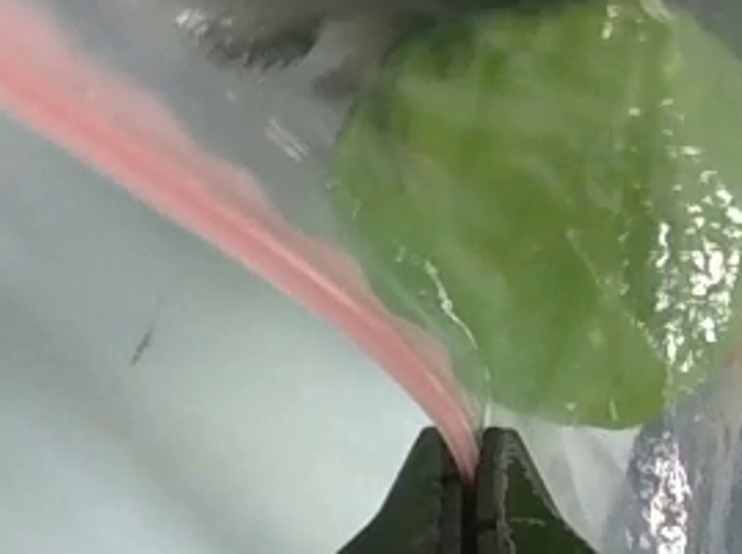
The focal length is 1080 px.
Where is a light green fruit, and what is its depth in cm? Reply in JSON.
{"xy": [558, 177], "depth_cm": 16.7}
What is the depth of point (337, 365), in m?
0.266
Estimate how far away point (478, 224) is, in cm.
16.8
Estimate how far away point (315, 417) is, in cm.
26.2
